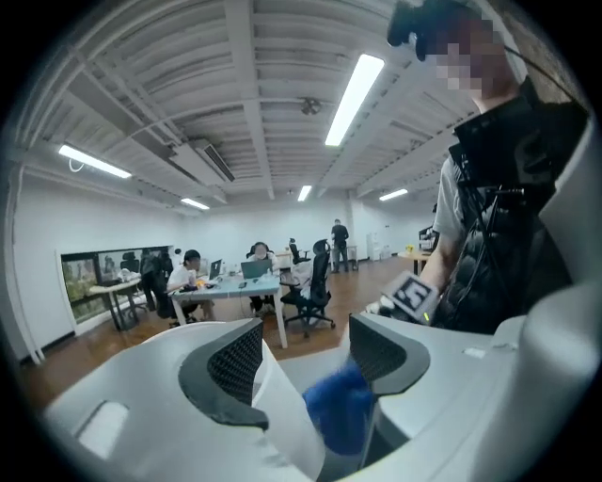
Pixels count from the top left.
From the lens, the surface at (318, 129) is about 2.04 m away.
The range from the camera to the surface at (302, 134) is 2.14 m.
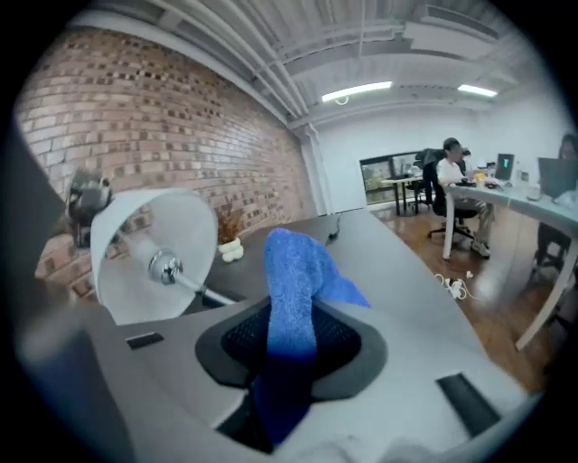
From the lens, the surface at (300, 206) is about 2.52 m away.
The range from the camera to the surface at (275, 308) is 0.09 m.
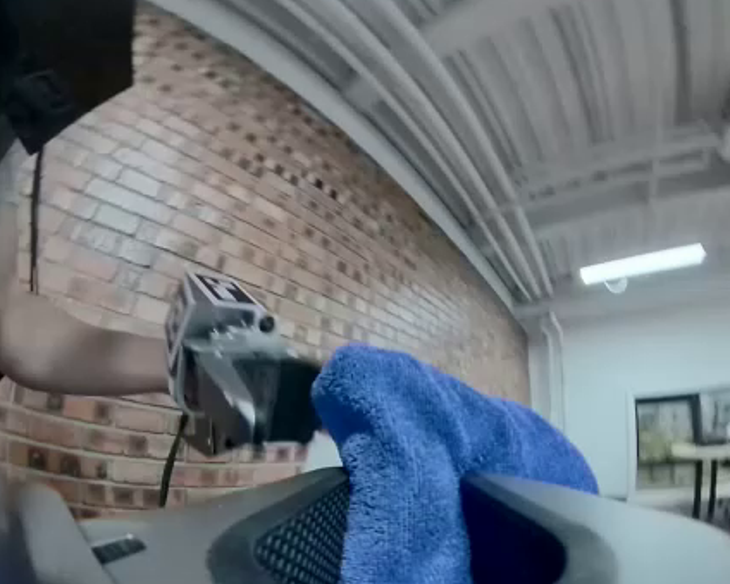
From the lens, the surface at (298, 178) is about 1.01 m away.
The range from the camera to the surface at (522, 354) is 3.03 m.
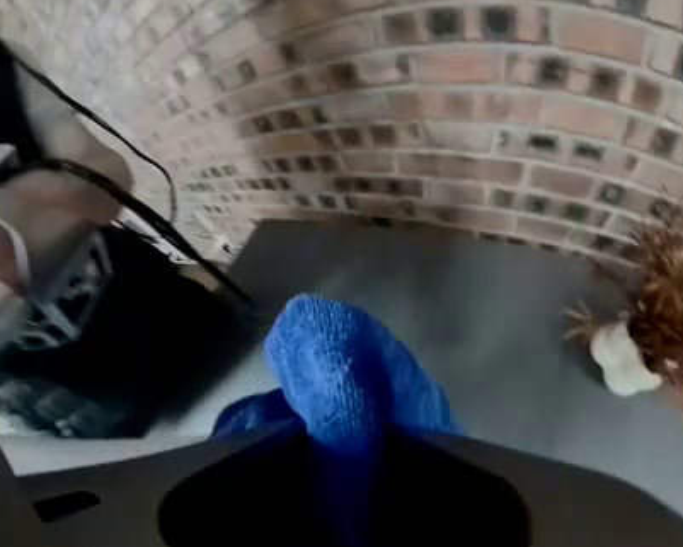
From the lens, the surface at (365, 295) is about 0.42 m away.
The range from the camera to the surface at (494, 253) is 0.39 m.
